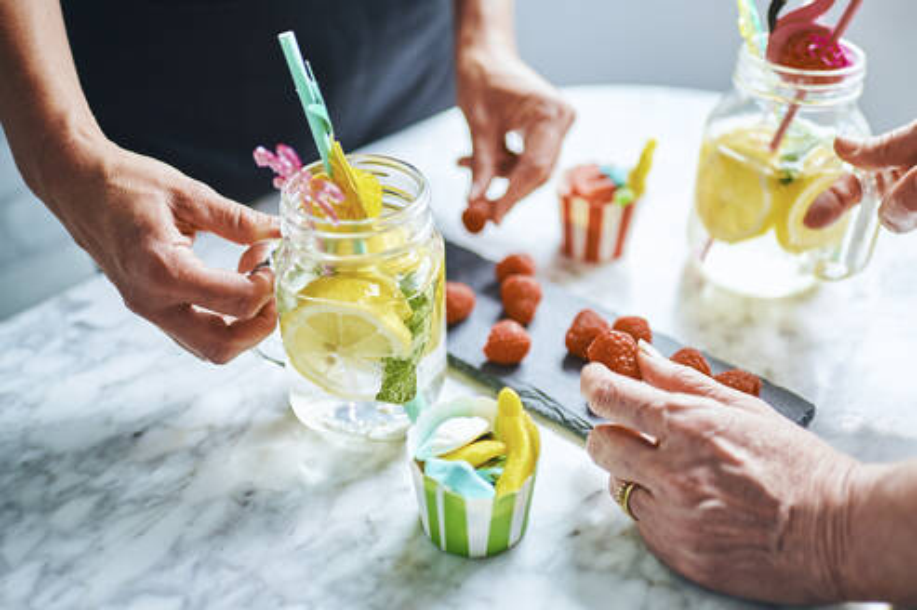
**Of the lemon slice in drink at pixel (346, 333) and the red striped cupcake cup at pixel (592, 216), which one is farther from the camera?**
The red striped cupcake cup is farther.

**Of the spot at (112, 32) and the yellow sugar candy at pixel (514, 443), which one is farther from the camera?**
The spot at (112, 32) is farther.

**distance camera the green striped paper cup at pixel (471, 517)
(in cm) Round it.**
Somewhere near 52 cm.

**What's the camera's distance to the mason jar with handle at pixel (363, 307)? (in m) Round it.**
The camera is 0.53 m from the mason jar with handle at pixel (363, 307).

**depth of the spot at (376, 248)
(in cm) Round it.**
The depth is 54 cm.

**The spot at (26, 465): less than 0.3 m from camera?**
No.

